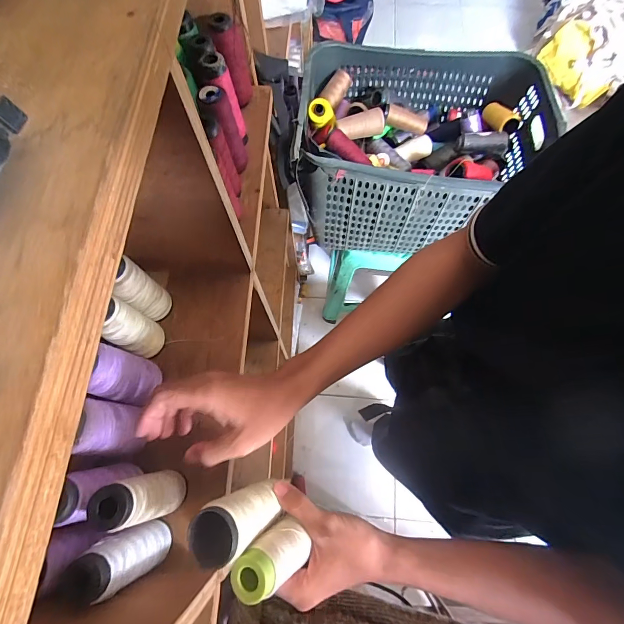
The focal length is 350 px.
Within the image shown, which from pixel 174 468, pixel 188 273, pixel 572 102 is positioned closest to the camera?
pixel 174 468

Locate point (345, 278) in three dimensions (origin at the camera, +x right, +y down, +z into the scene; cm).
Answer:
(10.7, -10.8, 112.2)

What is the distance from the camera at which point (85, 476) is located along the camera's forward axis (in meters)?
0.29

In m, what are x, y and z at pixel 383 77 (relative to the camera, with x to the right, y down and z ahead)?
(0.182, -0.594, 0.902)

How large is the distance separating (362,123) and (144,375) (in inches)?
27.44

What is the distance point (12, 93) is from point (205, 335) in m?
0.29

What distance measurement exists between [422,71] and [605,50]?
1367 mm

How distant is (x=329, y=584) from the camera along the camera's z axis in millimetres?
293

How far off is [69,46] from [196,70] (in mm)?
280

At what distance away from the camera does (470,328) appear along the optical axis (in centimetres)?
40.7

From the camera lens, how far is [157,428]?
32.8 centimetres

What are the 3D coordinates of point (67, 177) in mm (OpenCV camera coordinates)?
(-105, -58, 153)

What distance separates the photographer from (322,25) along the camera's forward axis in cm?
142.0

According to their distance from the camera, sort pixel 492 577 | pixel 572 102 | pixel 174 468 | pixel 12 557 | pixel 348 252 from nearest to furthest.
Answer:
1. pixel 12 557
2. pixel 492 577
3. pixel 174 468
4. pixel 348 252
5. pixel 572 102

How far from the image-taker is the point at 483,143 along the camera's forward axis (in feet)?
2.76

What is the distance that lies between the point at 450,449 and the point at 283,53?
74.3 cm

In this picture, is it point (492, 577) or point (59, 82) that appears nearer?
point (59, 82)

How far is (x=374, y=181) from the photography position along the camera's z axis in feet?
2.43

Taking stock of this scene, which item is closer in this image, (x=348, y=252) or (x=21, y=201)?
(x=21, y=201)

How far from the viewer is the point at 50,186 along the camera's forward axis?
15.1cm

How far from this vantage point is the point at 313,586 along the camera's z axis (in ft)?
0.95

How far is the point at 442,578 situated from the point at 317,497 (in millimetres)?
973

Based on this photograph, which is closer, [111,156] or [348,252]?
[111,156]
